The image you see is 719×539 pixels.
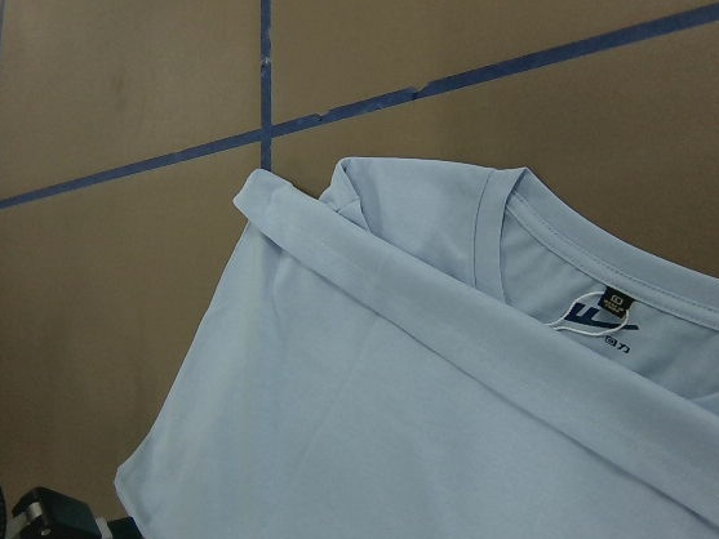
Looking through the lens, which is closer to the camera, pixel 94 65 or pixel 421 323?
pixel 421 323

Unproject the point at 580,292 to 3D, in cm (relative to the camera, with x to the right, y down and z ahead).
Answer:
(12.2, 1.2, 32.6)

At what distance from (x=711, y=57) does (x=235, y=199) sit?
324 millimetres

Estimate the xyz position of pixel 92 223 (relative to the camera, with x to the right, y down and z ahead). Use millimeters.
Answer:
(-246, -42, 556)

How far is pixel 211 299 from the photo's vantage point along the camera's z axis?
1.532ft

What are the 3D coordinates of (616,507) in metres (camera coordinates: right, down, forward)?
(0.131, 0.122, 0.302)

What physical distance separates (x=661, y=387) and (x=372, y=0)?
319 millimetres

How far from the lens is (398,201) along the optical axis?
391mm

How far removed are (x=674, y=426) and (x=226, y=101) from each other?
0.394 meters

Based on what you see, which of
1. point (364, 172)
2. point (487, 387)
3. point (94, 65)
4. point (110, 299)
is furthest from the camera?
point (94, 65)

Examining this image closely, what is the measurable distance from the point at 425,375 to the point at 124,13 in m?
0.467

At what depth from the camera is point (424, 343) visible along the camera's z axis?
367mm

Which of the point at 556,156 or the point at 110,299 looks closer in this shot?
the point at 556,156

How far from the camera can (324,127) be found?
43.4 centimetres

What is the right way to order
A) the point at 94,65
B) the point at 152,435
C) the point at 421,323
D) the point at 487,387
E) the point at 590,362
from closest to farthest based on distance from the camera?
the point at 590,362, the point at 487,387, the point at 421,323, the point at 152,435, the point at 94,65

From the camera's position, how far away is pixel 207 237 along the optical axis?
1.569 ft

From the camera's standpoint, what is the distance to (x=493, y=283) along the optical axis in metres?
0.352

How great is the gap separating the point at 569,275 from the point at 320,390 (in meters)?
0.178

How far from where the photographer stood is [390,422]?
1.220 ft

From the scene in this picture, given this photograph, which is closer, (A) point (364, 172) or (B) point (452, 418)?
(B) point (452, 418)

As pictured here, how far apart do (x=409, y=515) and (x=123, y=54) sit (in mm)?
485

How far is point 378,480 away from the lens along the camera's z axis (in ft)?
1.214

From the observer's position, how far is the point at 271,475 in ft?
1.346
